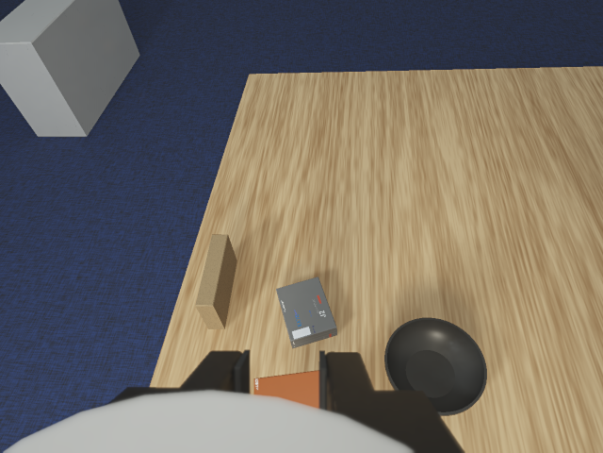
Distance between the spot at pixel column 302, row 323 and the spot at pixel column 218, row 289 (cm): 10 cm
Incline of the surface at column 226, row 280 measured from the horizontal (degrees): 90°
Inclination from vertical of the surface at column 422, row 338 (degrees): 51°
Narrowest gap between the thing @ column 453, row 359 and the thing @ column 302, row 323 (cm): 5 cm
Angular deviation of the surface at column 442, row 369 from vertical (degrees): 90°
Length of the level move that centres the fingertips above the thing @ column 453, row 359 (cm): 15 cm
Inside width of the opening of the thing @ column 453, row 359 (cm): 9 cm
